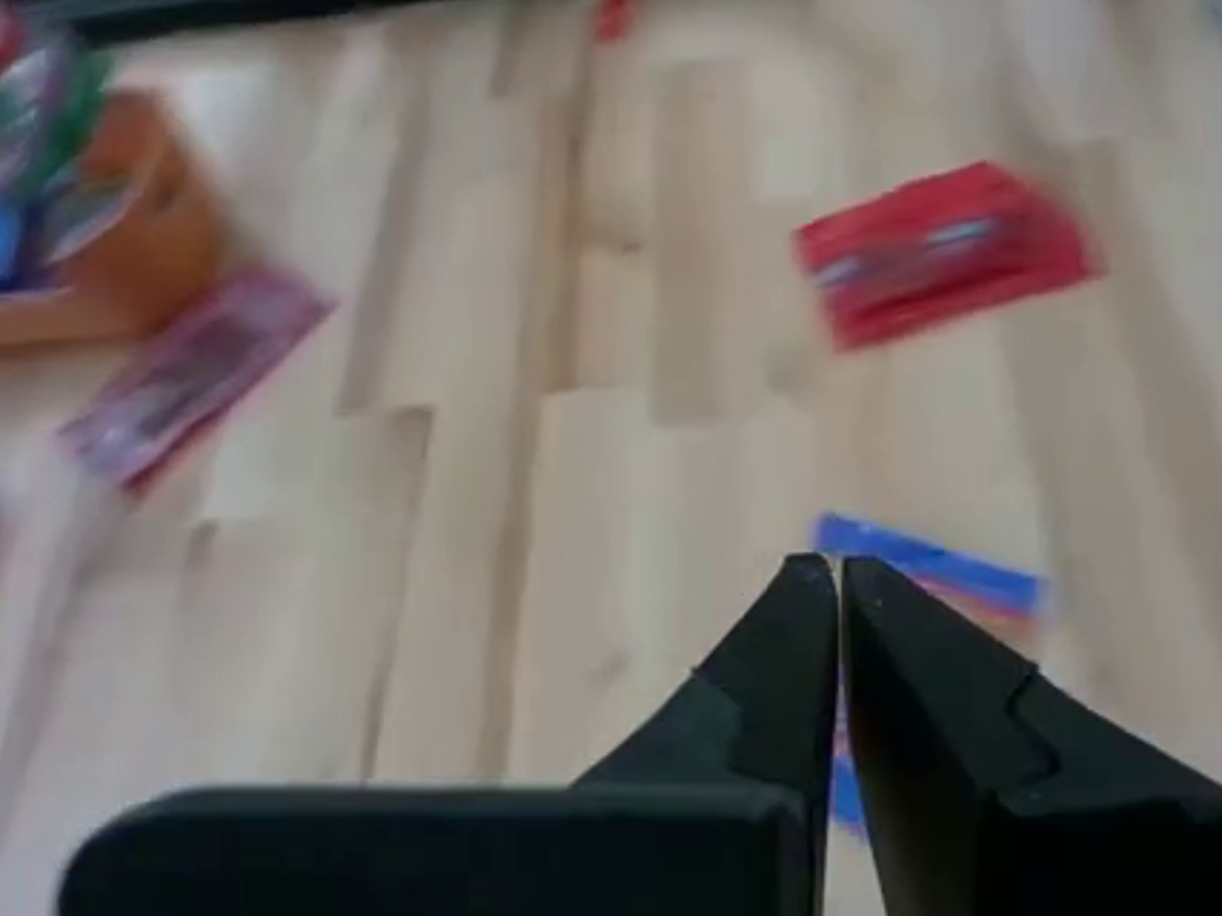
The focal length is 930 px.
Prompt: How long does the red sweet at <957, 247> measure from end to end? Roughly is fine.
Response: 10cm

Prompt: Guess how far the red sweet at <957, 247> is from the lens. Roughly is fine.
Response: 37cm

